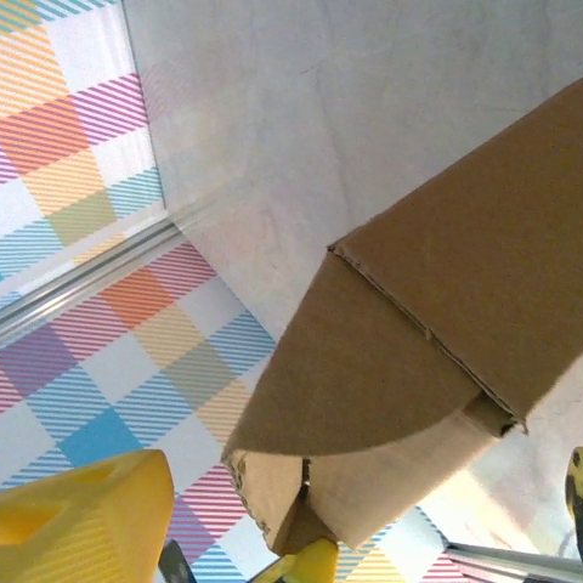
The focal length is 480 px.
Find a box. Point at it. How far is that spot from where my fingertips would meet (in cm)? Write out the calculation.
Where the fingertips would meet: at (367, 473), depth ≈ 9.3 cm
Box: at (447, 312), depth ≈ 9.9 cm
Ahead = object depth - fingertip depth = 9.9 - 9.3 = 0.6 cm
Right of the fingertips ≈ 1.7 cm
Down from the fingertips ≈ -3.1 cm
Straight-line distance = √(ahead² + right² + down²) = √(0.6² + 1.7² + (-3.1)²) = 3.6 cm
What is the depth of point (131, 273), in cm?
82.8
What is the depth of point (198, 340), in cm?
81.2
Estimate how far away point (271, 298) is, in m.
0.67
